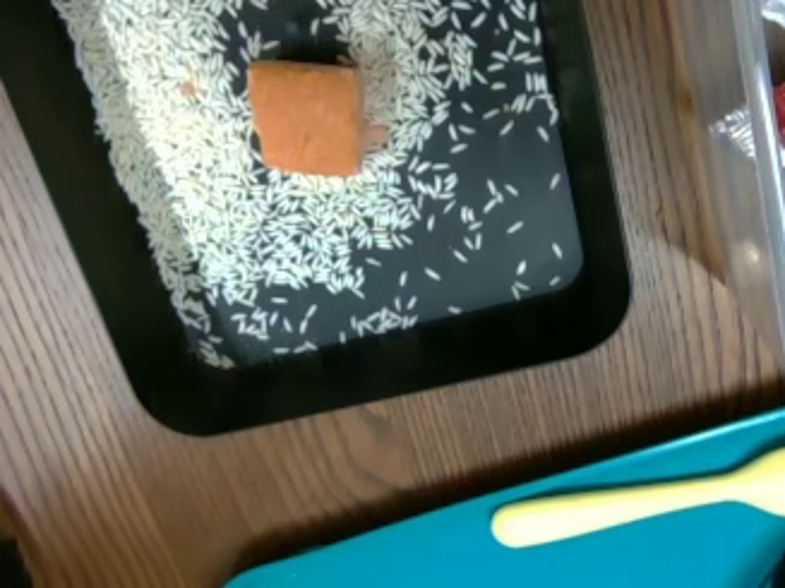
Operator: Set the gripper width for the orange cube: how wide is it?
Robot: approximately 0.038 metres
